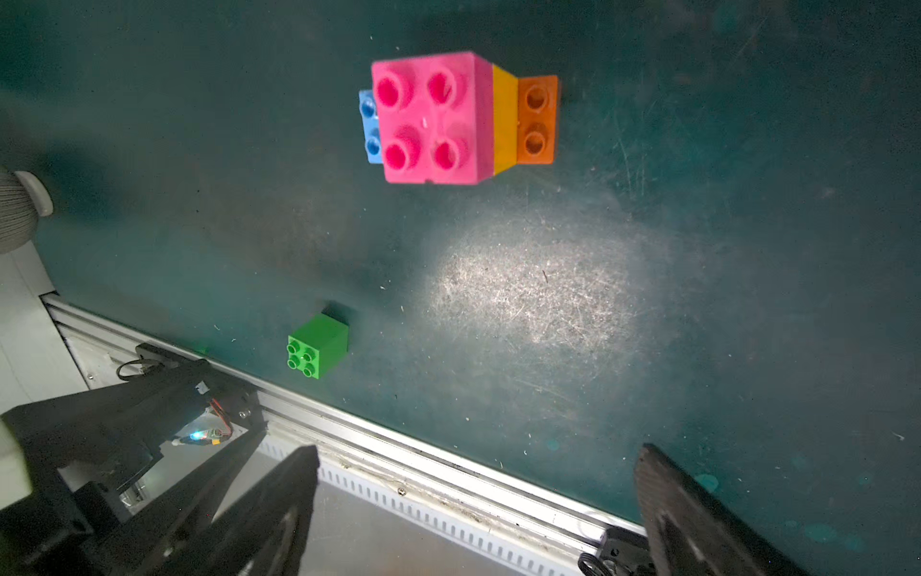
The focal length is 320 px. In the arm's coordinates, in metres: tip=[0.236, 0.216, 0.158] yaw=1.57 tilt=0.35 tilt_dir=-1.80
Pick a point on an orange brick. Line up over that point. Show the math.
Orange brick: pixel (538, 118)
Spot straight below the gripper: (539, 281)
Gap right in the image ≈ -0.001 m
Gap up in the image ≈ 0.092 m
Image right, in the arm's axes = (cos(yaw), sin(yaw)) = (cos(1.57), sin(1.57)) = (0.001, 1.000)
Image up, in the arm's axes = (-sin(yaw), cos(yaw)) = (-1.000, 0.001)
Move = gap right × image right + gap up × image up = -0.001 × (0.001, 1.000) + 0.092 × (-1.000, 0.001) = (-0.092, -0.001) m
Target = tip + move = (0.236, 0.216) + (-0.092, -0.001) = (0.144, 0.215) m
Distance to move = √((-0.092)² + (-0.001)²) = 0.092 m
Lined up to begin with (within 0.02 m)? 0.092 ≥ 0.02, so no
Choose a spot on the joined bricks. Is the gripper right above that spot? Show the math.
Joined bricks: pixel (449, 118)
Spot straight below the gripper: (539, 281)
Gap right in the image ≈ -0.017 m
Gap up in the image ≈ 0.088 m
Image right, in the arm's axes = (cos(yaw), sin(yaw)) = (cos(1.57), sin(1.57)) = (0.001, 1.000)
Image up, in the arm's axes = (-sin(yaw), cos(yaw)) = (-1.000, 0.001)
Move = gap right × image right + gap up × image up = -0.017 × (0.001, 1.000) + 0.088 × (-1.000, 0.001) = (-0.088, -0.017) m
Target = tip + move = (0.236, 0.216) + (-0.088, -0.017) = (0.148, 0.199) m
Distance to move = √((-0.088)² + (-0.017)²) = 0.090 m
Lined up (within 0.02 m)? 0.090 ≥ 0.02, so no
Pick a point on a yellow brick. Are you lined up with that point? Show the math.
Yellow brick: pixel (504, 118)
Spot straight below the gripper: (539, 281)
Gap right in the image ≈ -0.009 m
Gap up in the image ≈ 0.090 m
Image right, in the arm's axes = (cos(yaw), sin(yaw)) = (cos(1.57), sin(1.57)) = (0.001, 1.000)
Image up, in the arm's axes = (-sin(yaw), cos(yaw)) = (-1.000, 0.001)
Move = gap right × image right + gap up × image up = -0.009 × (0.001, 1.000) + 0.090 × (-1.000, 0.001) = (-0.090, -0.009) m
Target = tip + move = (0.236, 0.216) + (-0.090, -0.009) = (0.146, 0.207) m
Distance to move = √((-0.090)² + (-0.009)²) = 0.090 m
Lined up (within 0.02 m)? 0.090 ≥ 0.02, so no
